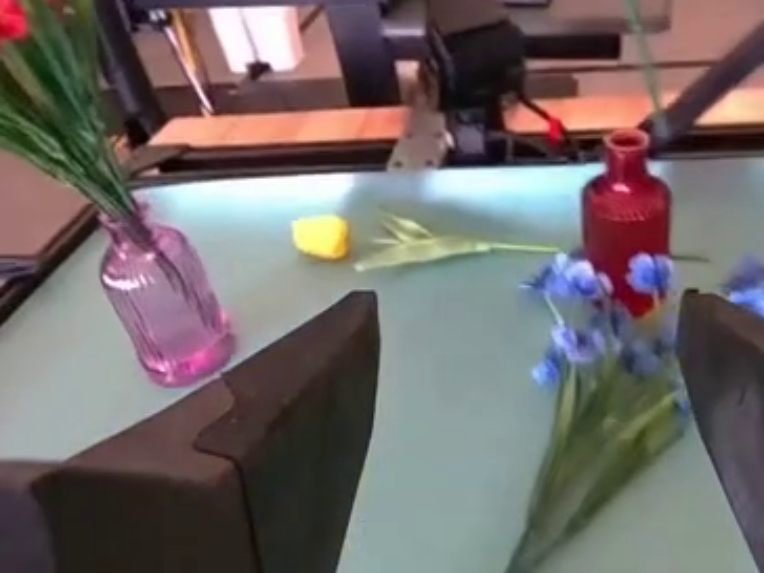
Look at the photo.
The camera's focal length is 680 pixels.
- Which way — right or left — should the gripper move to back off from the purple vase at x=156, y=282? Return JSON.
- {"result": "right"}
- To line up with the red vase at x=626, y=196, should the gripper head left or head right? Return JSON.
- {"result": "right"}
- can you tell me if the purple vase at x=156, y=282 is down or up from the red vase at x=626, y=196 in the picture? Return JSON.
- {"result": "down"}
